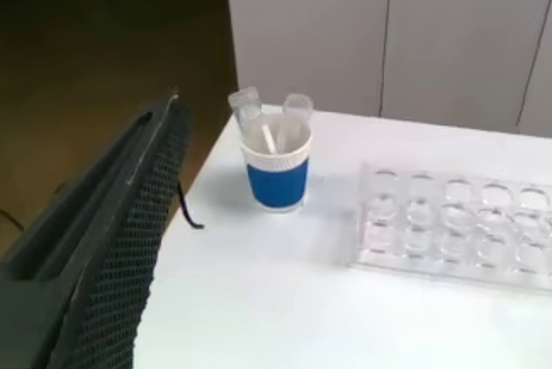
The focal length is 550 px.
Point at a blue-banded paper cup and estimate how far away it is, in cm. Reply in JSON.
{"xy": [276, 169], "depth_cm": 56.3}
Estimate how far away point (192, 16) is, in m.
2.662
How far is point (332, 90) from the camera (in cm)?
153.1
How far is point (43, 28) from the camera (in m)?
2.564
